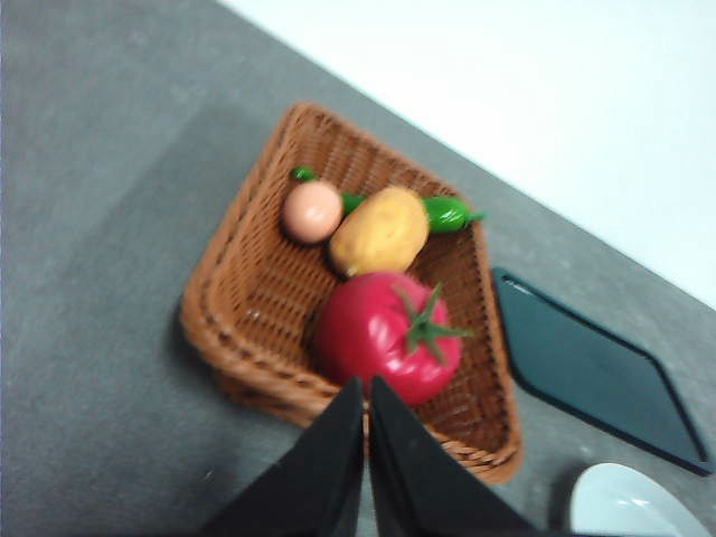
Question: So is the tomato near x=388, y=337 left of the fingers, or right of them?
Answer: Right

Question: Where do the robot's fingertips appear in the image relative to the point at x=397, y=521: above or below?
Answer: Above

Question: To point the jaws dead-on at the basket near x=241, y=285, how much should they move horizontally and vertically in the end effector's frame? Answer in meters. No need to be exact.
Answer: 0.08 meters to the left / 0.04 meters down

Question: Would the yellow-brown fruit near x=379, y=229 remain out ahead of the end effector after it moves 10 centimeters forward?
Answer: Yes

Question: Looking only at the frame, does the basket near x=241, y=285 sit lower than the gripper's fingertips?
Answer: No

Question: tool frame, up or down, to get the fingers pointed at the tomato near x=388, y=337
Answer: Down

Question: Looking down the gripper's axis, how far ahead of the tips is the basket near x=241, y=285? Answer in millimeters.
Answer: Roughly 173 millimeters

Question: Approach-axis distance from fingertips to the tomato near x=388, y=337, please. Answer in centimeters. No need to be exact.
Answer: Roughly 13 centimeters

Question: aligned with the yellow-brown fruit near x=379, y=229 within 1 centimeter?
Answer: No

